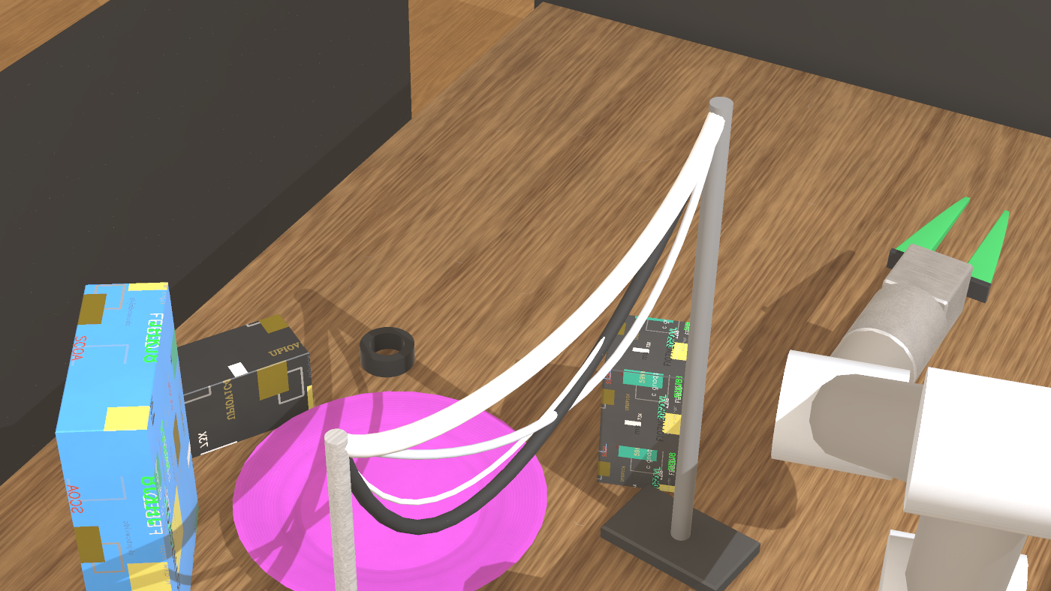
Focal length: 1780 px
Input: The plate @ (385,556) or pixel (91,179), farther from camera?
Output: Pixel (91,179).
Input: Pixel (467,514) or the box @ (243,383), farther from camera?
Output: The box @ (243,383).
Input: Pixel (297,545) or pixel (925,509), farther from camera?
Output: Pixel (297,545).
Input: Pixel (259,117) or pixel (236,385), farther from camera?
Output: Pixel (259,117).
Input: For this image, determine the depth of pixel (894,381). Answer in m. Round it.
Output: 1.2 m.
